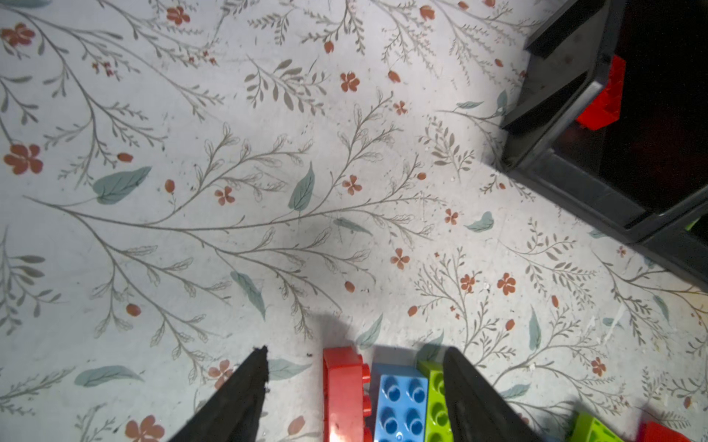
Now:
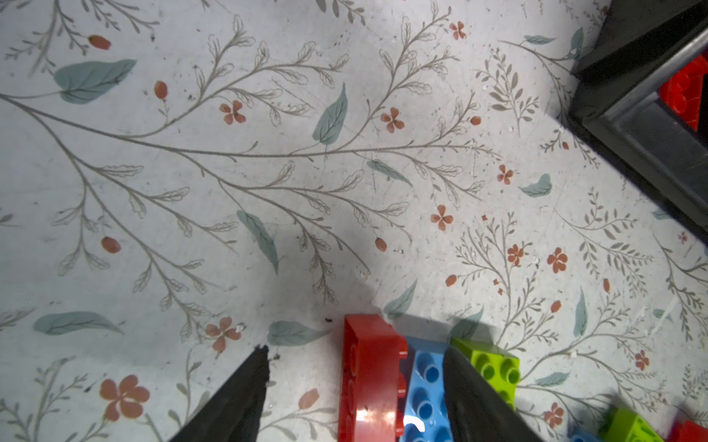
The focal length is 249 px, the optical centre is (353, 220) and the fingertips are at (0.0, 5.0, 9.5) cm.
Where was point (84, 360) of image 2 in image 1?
[113, 405]
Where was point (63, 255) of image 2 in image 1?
[98, 321]
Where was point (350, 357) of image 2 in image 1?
[323, 384]
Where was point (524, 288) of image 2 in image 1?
[479, 311]
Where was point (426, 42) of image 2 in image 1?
[375, 121]
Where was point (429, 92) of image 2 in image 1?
[381, 159]
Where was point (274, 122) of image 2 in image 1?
[257, 198]
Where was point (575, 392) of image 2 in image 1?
[538, 402]
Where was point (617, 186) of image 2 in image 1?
[553, 214]
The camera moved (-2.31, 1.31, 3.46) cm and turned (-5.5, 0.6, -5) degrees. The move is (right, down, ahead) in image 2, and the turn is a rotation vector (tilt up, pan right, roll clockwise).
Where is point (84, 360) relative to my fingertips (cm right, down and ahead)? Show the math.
Same point in image 1: (113, 405)
Lens distortion: small
With the camera's turn undone = (113, 405) rotated by (5.5, -0.6, 5) degrees = (109, 352)
Parallax in x = 109 − 84 = 25 px
Pixels from centre = 109 − 353 = -244 px
Depth = (focal length × move right − pixels from centre × move ahead) / parallax = (249 × (-2.31) − (-244) × 3.46) / 25 = (-575.19 − (-844.24)) / 25 = 269.05 / 25 = 10.8 cm
Right of the camera ≈ -11.7 cm
Down from the camera ≈ 5.7 cm
From the fingertips = (right, down, depth) − fingertips = (-11.7, 5.7, 10.8) − (0.0, 5.0, 9.5) = (-11.7, 0.7, 1.3) cm
Between the fingers? no
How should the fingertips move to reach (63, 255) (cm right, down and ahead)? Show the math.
Same point in image 1: (98, 321)
Lens distortion: small
With the camera's turn undone = (98, 321) rotated by (5.5, -0.6, 5) degrees = (94, 273)
Parallax in x = 94 − 63 = 31 px
Pixels from centre = 94 − 353 = -259 px
Depth = (focal length × move right − pixels from centre × move ahead) / parallax = (249 × (-2.31) − (-259) × 3.46) / 31 = (-575.19 − (-896.14)) / 31 = 320.95 / 31 = 10.4 cm
Right of the camera = (x − centre x) × depth / focal length = (63 − 353) × 10.4 / 249 = -12.1 cm
Down from the camera = (y − centre y) × depth / focal length = (255 − 220) × 10.4 / 249 = 1.5 cm
From the fingertips = (right, down, depth) − fingertips = (-12.1, 1.5, 10.4) − (0.0, 5.0, 9.5) = (-12.1, -3.5, 0.9) cm
Between the fingers? no
